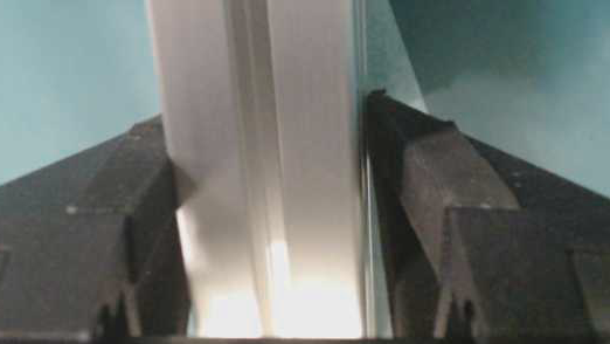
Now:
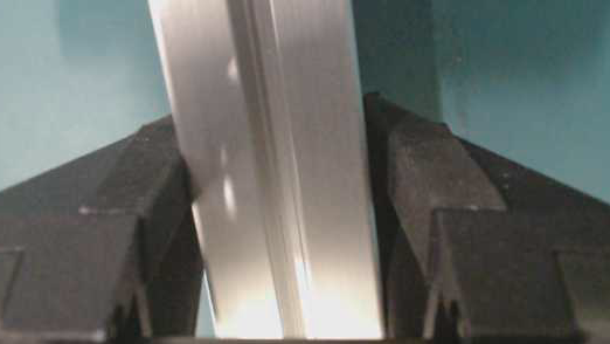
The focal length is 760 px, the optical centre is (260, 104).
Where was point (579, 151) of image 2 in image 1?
out of view
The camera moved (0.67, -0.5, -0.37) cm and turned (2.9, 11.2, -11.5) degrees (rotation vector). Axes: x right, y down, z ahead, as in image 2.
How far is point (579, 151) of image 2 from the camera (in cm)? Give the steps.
Same point in image 1: out of view, so can't triangulate
Depth: about 17.2 cm
